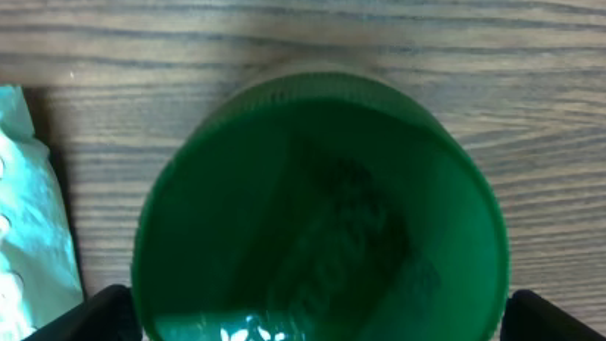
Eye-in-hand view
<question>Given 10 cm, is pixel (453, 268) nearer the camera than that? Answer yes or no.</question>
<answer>Yes.</answer>
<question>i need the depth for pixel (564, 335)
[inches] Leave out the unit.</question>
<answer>2.8</answer>
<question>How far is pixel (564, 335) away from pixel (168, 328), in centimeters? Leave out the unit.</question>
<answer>6.3</answer>
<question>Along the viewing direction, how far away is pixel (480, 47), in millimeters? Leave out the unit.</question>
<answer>152</answer>
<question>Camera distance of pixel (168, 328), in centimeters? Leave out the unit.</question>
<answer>8.3</answer>
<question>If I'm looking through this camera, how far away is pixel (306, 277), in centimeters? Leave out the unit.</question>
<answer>8.1</answer>
